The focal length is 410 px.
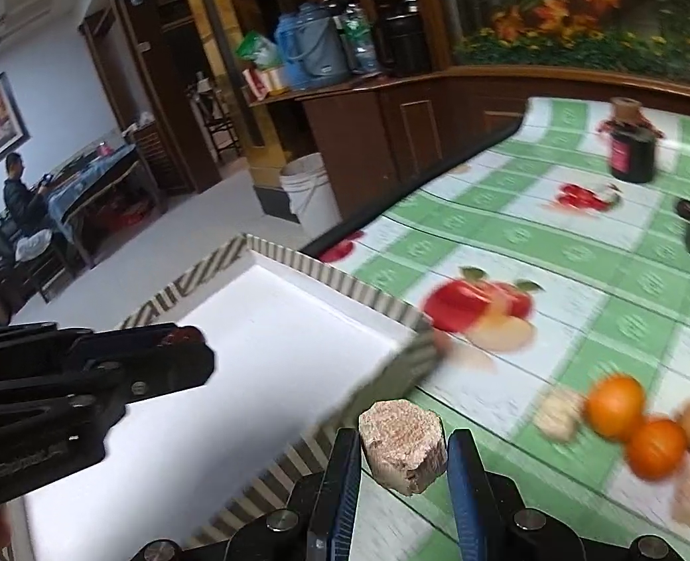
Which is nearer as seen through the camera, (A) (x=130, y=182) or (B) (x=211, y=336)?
(B) (x=211, y=336)

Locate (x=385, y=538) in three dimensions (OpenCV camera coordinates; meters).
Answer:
(0.017, 0.124, 0.170)

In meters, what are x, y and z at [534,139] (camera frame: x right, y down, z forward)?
(0.259, -0.209, 0.515)

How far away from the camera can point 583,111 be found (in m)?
0.471

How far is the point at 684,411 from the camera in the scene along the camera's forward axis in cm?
14.5

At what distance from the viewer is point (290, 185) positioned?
197.4 cm

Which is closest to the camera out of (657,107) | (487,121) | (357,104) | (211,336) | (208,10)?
(211,336)

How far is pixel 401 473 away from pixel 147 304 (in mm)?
298

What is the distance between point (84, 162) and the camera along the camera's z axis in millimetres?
3562

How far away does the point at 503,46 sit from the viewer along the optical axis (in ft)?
3.664

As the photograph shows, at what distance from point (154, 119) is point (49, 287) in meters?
1.881

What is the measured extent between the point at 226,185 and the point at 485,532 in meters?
3.716

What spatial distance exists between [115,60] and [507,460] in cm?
516.0

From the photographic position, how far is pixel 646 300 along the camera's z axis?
0.233 m

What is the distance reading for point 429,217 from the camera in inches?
15.97

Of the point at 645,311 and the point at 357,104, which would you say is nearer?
the point at 645,311

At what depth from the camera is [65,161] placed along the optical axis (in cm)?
369.9

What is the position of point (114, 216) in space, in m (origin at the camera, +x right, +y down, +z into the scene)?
(-2.281, -0.694, 3.568)

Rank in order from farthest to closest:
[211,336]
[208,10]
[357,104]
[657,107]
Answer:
[208,10]
[357,104]
[657,107]
[211,336]

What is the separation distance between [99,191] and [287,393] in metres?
3.753

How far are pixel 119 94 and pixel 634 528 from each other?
5.193 meters

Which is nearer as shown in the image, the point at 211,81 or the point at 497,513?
the point at 497,513

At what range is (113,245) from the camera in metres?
3.417
